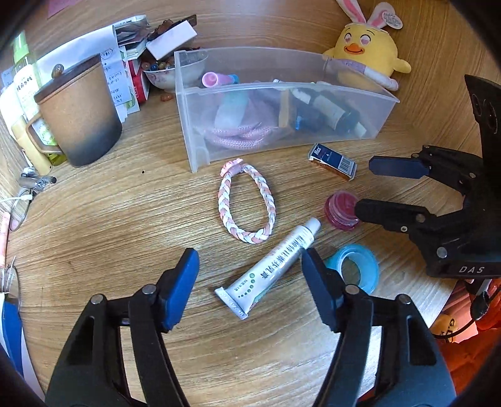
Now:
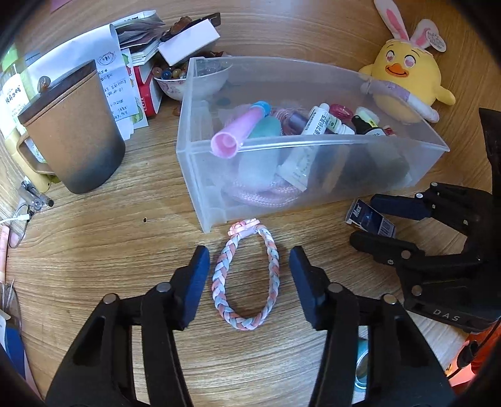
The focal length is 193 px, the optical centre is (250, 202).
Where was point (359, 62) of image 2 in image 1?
[321, 46]
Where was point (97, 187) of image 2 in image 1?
[98, 158]
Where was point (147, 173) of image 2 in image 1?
[143, 141]
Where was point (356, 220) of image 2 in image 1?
[317, 156]
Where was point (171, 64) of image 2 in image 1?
[157, 58]
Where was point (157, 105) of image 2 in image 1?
[146, 94]
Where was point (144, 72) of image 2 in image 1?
[135, 65]
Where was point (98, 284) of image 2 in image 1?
[100, 228]
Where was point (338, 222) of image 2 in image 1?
[302, 160]
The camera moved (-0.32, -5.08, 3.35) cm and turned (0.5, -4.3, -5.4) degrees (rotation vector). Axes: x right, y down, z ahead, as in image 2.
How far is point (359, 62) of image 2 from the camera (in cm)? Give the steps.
In image 1: (321, 46)
Lens distortion: too large to triangulate
Estimated depth ~ 27.6 cm
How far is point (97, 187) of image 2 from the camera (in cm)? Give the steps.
In image 1: (98, 158)
Lens distortion: too large to triangulate
Estimated depth ~ 14.9 cm
